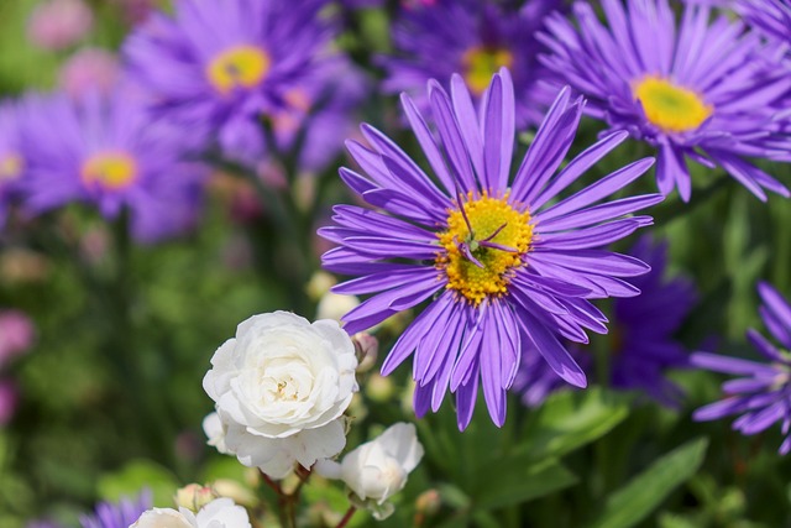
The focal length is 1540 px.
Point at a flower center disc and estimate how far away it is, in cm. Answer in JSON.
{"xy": [486, 256], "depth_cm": 19.6}
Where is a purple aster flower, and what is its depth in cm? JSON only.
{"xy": [483, 244], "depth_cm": 19.0}
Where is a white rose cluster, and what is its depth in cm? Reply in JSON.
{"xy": [281, 392], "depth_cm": 17.8}
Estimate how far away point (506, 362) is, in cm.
18.9
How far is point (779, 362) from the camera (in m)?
0.220
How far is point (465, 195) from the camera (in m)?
0.199
